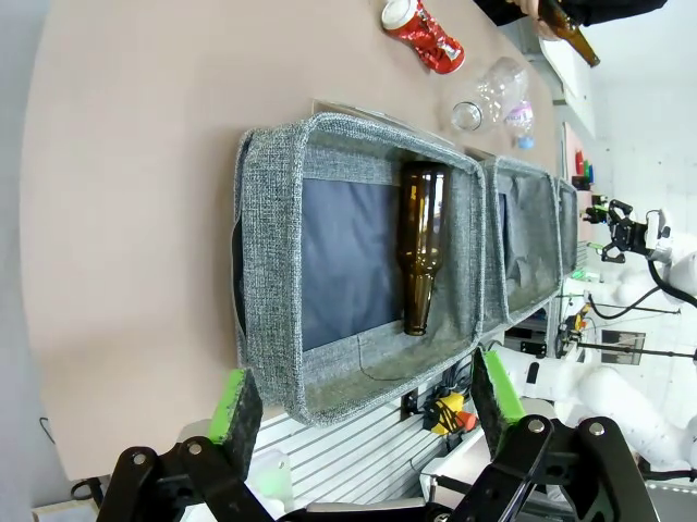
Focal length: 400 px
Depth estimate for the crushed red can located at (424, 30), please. 398 millimeters
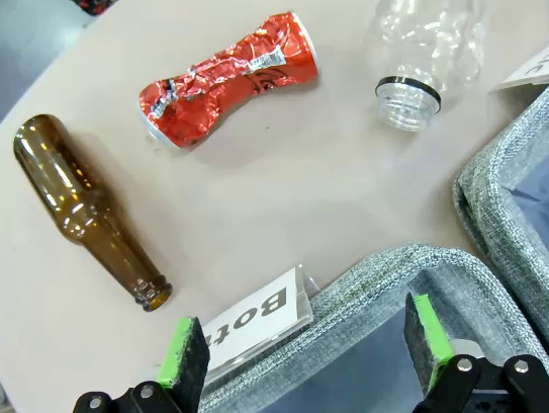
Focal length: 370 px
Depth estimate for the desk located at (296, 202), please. 255 millimeters
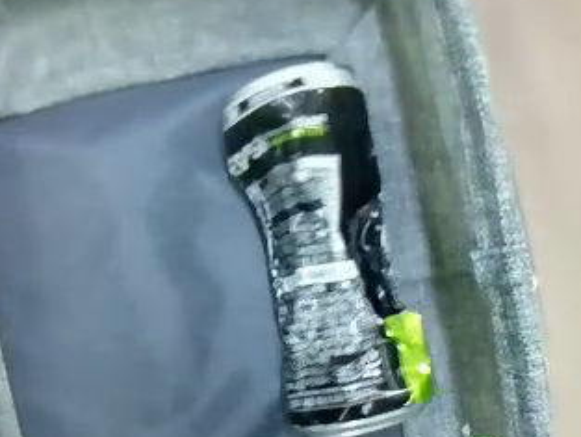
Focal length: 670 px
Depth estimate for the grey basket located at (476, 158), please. 224 millimeters
